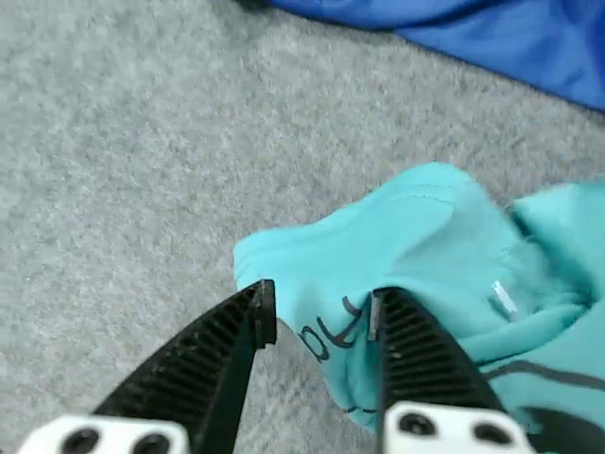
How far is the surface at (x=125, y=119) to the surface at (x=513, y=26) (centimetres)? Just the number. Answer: 22.5
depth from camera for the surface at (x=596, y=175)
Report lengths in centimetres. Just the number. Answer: 22.2
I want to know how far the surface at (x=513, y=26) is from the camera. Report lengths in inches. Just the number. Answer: 9.1
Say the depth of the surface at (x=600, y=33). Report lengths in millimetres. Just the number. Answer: 223
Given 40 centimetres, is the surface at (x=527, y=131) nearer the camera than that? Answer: yes
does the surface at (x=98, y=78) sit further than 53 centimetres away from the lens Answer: no
